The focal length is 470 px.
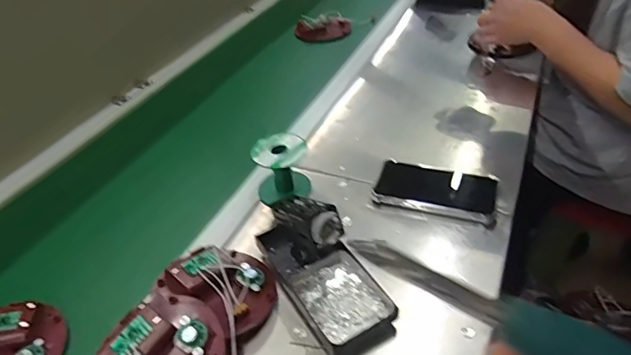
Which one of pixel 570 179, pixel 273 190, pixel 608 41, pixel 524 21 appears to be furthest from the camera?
pixel 570 179

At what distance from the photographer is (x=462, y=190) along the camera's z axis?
561 mm

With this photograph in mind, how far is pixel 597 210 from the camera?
35.94 inches

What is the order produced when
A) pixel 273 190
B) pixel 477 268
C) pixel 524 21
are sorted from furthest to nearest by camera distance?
1. pixel 524 21
2. pixel 273 190
3. pixel 477 268

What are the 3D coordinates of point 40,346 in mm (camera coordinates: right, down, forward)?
(-269, 165, 454)

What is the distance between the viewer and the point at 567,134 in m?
0.857

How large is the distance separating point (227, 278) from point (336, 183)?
0.216 meters

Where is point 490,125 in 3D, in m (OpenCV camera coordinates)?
(0.407, -0.120, 1.083)

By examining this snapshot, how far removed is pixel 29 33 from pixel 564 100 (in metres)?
1.311

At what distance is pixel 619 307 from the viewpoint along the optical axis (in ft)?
2.435

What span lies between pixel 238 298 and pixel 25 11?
115.1cm

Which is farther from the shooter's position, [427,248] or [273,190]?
[273,190]

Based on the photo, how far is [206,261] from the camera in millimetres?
486

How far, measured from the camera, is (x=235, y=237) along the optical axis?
0.585 m

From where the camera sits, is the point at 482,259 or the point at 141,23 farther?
the point at 141,23

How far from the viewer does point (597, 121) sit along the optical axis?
2.718 feet

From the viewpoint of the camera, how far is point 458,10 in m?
1.102

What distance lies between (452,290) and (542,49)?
66.3cm

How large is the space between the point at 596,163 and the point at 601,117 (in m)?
0.083

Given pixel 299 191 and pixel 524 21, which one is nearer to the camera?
pixel 299 191

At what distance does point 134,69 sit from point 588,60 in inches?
44.10

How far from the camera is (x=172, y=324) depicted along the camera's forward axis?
42.6cm

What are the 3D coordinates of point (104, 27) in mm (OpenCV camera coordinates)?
(-578, -409, 1273)
